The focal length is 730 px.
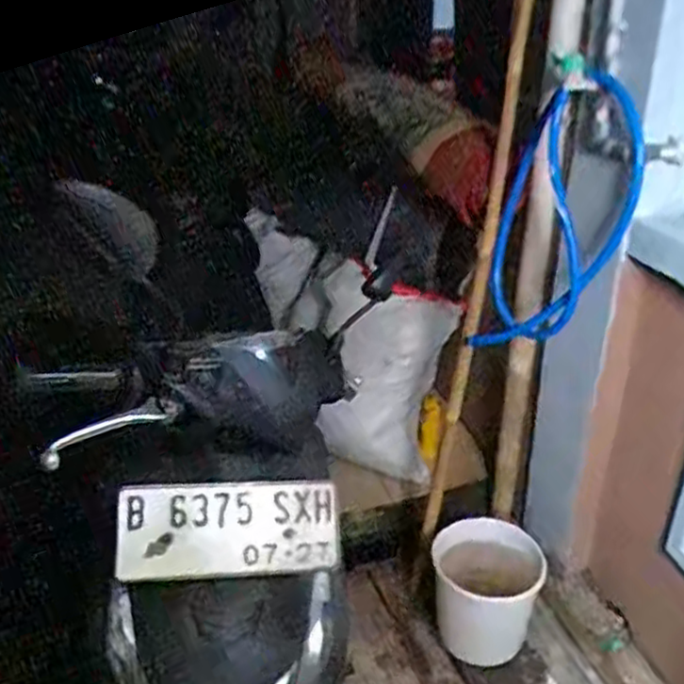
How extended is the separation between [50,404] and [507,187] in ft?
3.972

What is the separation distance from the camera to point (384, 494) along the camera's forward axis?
2195mm

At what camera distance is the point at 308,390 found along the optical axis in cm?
106.0

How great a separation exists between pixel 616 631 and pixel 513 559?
12.95 inches

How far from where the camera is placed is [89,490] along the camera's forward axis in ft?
3.055

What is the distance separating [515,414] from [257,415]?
1225mm

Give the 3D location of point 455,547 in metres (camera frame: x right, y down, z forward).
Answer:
(0.279, 0.507, 1.786)

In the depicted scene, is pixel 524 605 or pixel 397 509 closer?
pixel 524 605

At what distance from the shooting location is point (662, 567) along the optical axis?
5.814ft

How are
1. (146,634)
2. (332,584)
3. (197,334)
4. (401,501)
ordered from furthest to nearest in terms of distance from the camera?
1. (401,501)
2. (332,584)
3. (146,634)
4. (197,334)

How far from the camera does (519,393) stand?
199.0 centimetres

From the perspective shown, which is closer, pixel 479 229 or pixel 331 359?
pixel 331 359

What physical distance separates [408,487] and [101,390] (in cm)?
153.3

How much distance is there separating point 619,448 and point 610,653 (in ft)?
1.650

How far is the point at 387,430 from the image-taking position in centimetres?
228.3

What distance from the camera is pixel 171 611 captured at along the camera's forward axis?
2.963 ft

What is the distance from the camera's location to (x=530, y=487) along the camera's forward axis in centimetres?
201.4

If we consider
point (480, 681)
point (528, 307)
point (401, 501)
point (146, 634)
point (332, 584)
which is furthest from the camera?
point (401, 501)

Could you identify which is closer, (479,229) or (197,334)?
(197,334)

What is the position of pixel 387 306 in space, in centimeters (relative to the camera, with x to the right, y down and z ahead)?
(12.8, -9.9, 203.8)

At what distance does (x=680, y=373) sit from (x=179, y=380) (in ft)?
3.996

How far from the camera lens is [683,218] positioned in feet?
4.674

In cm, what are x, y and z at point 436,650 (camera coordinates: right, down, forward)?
(22.9, 74.8, 175.5)
